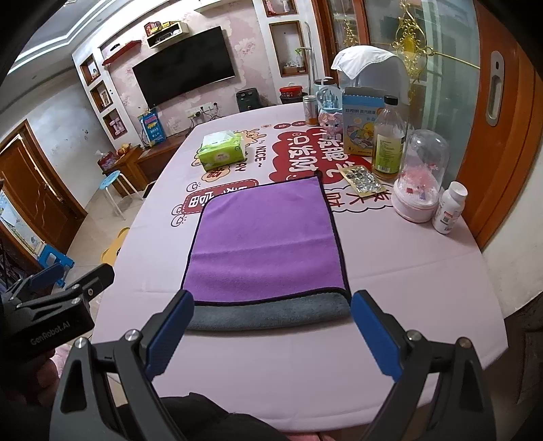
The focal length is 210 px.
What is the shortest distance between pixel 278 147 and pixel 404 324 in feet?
1.930

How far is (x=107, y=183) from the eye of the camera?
1635 mm

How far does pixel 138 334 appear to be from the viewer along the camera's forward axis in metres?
0.067

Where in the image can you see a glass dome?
[421, 176]

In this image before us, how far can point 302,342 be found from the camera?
0.270 metres

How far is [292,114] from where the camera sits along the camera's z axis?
802 mm

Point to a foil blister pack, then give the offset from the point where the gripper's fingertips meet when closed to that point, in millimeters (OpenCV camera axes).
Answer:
(363,179), offset (211, -163, 314)

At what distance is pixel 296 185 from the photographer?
0.477m

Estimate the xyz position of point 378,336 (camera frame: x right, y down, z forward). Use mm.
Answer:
(48, 47, 77)

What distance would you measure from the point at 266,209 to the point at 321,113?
0.388 m

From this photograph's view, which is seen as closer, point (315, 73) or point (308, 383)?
point (308, 383)

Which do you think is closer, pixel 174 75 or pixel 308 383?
pixel 308 383

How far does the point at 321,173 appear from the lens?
1.626ft

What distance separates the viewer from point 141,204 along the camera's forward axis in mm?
2040

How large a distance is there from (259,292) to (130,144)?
2.817m

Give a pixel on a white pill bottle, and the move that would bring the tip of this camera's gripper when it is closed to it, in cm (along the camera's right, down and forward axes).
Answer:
(449, 207), offset (32.0, -8.4, 14.3)

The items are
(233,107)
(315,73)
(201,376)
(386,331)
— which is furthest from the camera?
(233,107)

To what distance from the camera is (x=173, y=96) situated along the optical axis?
178.0 cm

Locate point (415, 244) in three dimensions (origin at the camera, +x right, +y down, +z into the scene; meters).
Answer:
(0.269, 0.020, 0.325)

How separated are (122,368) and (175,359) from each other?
30.5 centimetres
